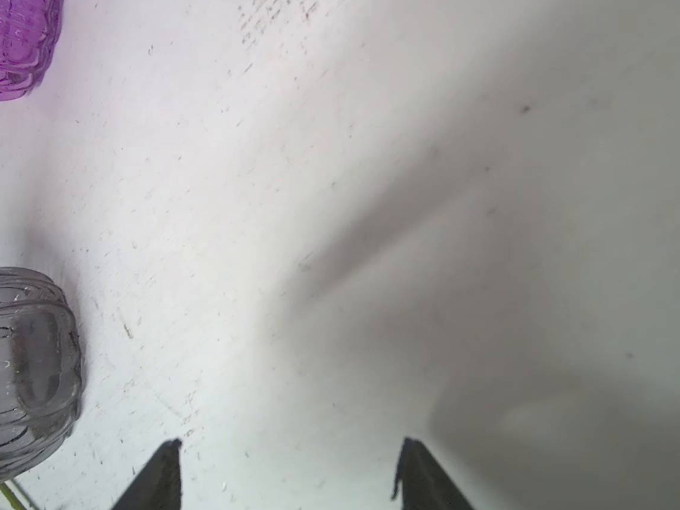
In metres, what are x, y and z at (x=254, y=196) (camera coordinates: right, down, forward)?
(-0.031, -0.019, 0.139)

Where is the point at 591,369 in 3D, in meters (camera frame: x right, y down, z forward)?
(0.052, 0.022, 0.093)

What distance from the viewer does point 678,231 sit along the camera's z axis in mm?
85

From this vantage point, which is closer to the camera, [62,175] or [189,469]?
[189,469]

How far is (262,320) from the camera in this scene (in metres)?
0.138

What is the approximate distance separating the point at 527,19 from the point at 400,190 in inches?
1.84

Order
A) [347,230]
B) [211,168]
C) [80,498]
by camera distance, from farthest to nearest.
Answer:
[80,498] → [211,168] → [347,230]

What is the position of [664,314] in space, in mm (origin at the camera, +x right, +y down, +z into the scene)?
(62, 10, 87)

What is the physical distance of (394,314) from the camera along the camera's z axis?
11.4 centimetres

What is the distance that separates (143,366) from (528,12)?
0.595 feet

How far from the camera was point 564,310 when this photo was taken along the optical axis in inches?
3.73

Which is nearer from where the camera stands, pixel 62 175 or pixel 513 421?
pixel 513 421

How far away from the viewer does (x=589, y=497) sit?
0.094 meters

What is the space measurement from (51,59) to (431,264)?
256 millimetres

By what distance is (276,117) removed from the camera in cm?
13.4

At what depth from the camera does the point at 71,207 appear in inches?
8.16

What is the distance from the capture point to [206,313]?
151 mm

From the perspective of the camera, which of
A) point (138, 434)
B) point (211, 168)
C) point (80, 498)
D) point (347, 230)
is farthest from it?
point (80, 498)

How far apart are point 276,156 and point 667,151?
9.8 cm

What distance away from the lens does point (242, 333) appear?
0.142m

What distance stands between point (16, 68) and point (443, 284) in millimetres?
260

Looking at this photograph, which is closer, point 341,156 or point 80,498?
point 341,156

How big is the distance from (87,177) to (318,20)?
15.0 centimetres
